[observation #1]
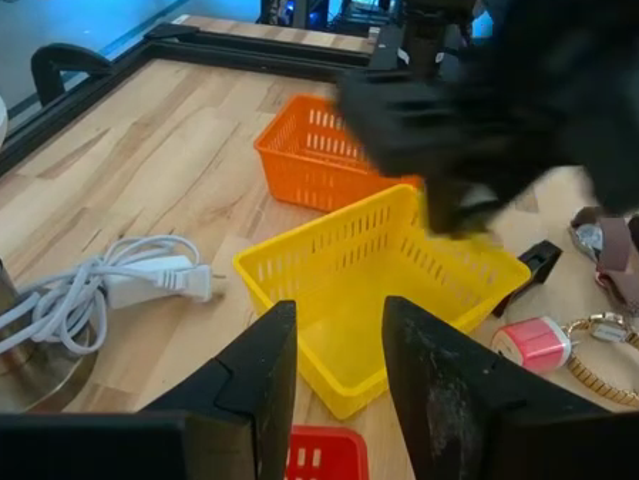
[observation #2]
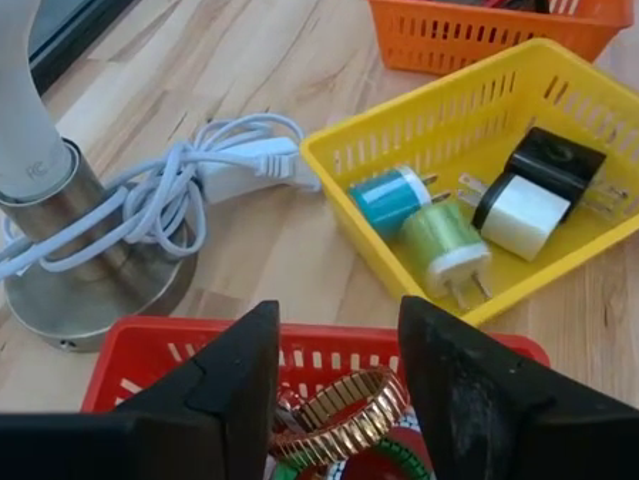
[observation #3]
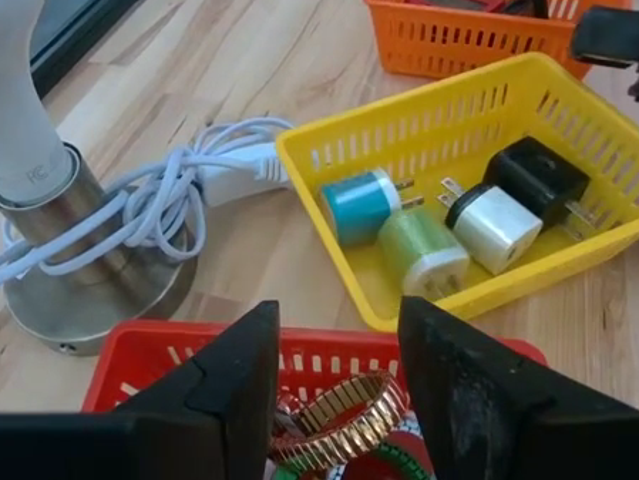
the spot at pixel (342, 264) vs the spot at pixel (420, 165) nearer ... the spot at pixel (342, 264)
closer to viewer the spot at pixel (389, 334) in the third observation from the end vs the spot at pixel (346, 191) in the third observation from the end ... the spot at pixel (389, 334) in the third observation from the end
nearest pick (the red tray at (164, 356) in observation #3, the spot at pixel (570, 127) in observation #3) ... the red tray at (164, 356) in observation #3
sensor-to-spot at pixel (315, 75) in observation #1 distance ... 61.4 centimeters
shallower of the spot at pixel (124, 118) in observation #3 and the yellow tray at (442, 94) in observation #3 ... the yellow tray at (442, 94) in observation #3
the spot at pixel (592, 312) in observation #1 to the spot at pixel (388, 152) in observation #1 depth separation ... 17.3 centimeters
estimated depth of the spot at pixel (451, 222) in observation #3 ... 23.5 centimeters
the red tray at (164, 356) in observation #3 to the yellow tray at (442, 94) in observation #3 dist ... 18.1 centimeters
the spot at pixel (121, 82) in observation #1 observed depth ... 57.3 centimeters
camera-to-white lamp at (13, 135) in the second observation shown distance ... 16.0 centimeters
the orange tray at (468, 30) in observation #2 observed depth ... 28.7 centimeters
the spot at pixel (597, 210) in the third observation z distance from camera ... 23.9 centimeters
